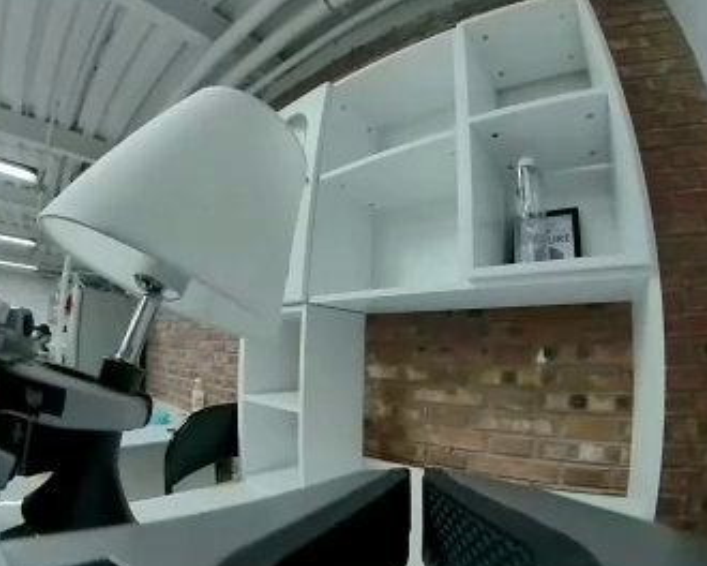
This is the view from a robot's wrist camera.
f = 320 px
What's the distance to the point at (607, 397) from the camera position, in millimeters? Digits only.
551
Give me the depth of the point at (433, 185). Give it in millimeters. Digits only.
805
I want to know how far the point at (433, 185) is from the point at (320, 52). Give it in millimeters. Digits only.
1201
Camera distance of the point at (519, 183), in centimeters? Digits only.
55.1
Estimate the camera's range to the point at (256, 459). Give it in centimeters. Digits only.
88.4
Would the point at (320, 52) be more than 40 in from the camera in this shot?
yes
